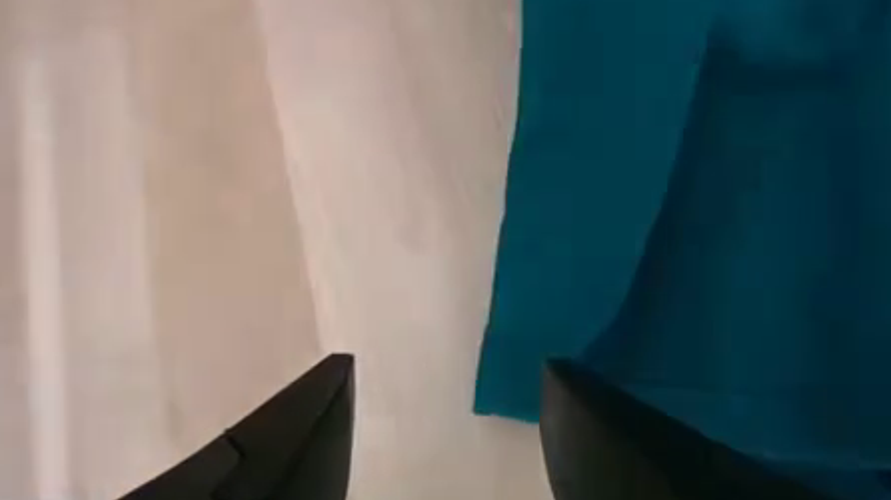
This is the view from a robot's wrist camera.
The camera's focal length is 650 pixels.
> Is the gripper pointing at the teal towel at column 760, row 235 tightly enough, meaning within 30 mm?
No
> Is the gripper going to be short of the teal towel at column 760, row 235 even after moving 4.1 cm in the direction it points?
Yes
